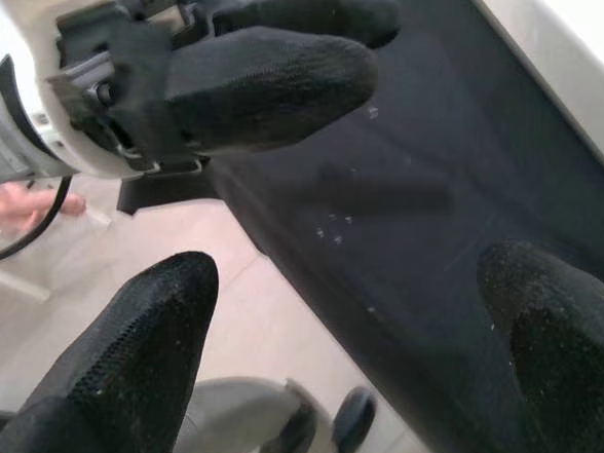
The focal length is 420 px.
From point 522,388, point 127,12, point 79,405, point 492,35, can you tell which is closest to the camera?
point 79,405

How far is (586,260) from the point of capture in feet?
0.41

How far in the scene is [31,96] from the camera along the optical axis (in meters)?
0.12

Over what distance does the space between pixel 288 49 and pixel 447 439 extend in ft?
0.46

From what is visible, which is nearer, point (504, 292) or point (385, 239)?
point (504, 292)

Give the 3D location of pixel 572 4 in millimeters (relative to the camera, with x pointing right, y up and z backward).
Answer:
(109, 89, -162)

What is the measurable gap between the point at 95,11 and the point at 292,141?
70mm

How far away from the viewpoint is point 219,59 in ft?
0.32

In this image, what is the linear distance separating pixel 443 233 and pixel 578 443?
0.09 m

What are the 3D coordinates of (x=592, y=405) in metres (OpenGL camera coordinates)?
(0.044, -0.027, -0.062)

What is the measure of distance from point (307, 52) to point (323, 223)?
93 millimetres

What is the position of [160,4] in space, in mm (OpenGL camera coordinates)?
(-43, 67, -125)

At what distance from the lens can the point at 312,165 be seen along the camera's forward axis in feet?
0.64

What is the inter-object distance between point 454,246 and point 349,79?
78mm

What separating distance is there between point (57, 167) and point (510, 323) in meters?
0.15

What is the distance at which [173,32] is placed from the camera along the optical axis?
12.5cm

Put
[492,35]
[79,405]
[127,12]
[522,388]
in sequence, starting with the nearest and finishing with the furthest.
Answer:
[79,405] < [522,388] < [127,12] < [492,35]

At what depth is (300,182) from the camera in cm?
19.4

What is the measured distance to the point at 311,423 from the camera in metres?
0.52

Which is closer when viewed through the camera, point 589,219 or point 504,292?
point 504,292

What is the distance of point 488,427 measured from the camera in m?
0.13

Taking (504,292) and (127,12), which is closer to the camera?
(504,292)

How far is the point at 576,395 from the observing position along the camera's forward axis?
6.5cm
